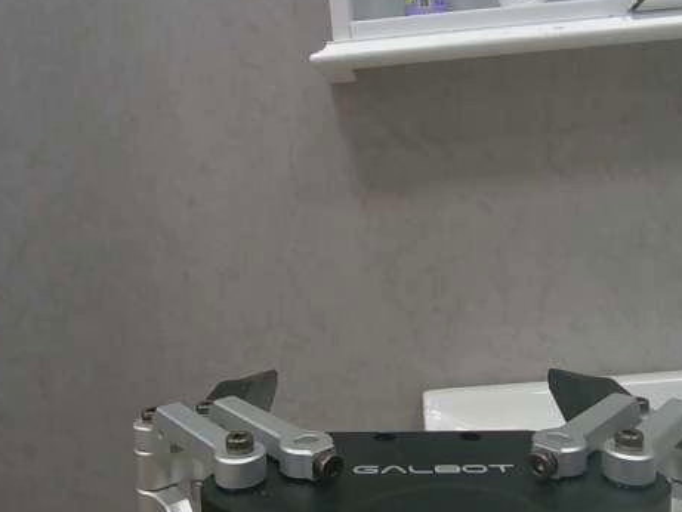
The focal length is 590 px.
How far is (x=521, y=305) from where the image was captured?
2.181ft

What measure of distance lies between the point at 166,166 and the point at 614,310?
1.791 ft

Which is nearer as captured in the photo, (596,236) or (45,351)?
(596,236)

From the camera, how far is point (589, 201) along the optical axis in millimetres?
636

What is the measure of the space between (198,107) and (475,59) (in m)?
0.314

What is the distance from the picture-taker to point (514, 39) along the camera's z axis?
0.502 m

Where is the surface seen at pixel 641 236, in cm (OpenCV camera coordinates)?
(34.1, -2.3, 63.6)

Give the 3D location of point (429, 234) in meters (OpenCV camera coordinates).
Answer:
(0.102, -0.025, 0.663)

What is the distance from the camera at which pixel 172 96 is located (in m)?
0.672

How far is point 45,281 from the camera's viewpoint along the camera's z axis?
0.729 meters

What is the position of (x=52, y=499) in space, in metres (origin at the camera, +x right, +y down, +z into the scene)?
(-0.371, 0.314, 0.779)

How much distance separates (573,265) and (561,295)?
37mm

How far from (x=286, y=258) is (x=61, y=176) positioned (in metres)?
0.281

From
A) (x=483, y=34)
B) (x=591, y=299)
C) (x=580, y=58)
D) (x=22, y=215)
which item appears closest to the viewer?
(x=483, y=34)

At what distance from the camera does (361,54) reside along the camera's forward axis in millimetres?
516

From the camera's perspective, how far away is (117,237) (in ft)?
2.324

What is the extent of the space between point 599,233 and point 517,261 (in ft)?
0.323

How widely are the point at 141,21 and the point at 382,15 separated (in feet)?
0.888

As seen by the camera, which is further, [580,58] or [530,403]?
[530,403]

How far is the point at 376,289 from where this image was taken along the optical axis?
2.234 feet

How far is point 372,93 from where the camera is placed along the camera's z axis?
64.4cm

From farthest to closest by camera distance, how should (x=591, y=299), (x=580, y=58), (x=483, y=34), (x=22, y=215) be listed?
(x=22, y=215) > (x=591, y=299) > (x=580, y=58) > (x=483, y=34)

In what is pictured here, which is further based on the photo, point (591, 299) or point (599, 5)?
point (591, 299)
